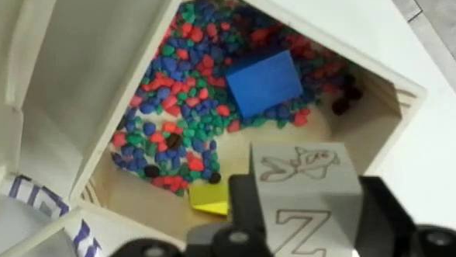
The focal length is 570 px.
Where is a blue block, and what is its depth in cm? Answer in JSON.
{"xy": [262, 78], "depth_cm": 30.5}
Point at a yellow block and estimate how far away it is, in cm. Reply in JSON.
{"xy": [207, 194], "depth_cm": 33.7}
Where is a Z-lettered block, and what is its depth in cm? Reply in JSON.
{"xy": [304, 173], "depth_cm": 16.7}
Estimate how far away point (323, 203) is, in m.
0.160
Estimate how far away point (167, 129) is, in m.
0.331
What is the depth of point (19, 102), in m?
0.249
